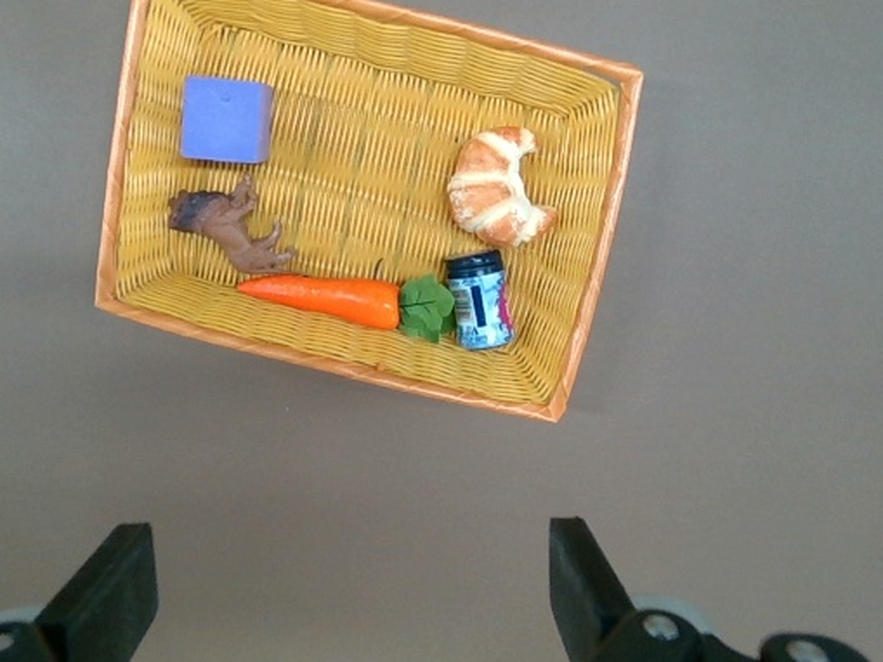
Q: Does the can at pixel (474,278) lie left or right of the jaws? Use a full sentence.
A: Relative to the end effector, the can at pixel (474,278) falls on the right.
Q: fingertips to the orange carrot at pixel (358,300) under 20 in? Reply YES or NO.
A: YES.
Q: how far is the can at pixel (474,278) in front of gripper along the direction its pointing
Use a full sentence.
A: The gripper's remaining advance to be level with the can at pixel (474,278) is 38.5 cm.
